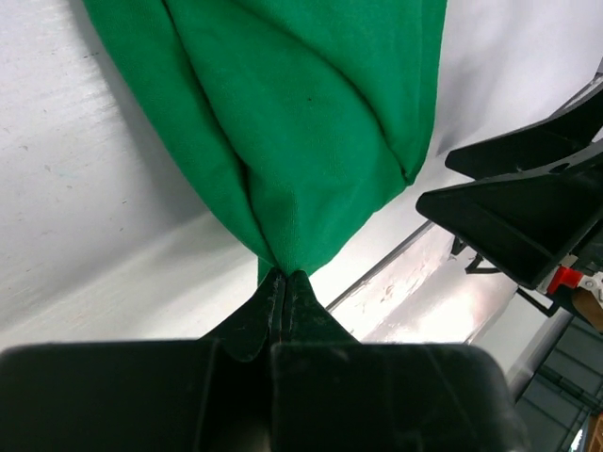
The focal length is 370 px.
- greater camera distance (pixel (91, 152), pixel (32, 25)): Pixel (91, 152)
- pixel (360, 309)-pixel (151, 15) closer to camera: Pixel (151, 15)
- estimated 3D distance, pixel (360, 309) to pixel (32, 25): 28.9 centimetres
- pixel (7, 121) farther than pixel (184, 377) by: 7.1 centimetres
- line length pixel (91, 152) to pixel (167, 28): 4.7 centimetres
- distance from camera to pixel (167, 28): 11.6 centimetres
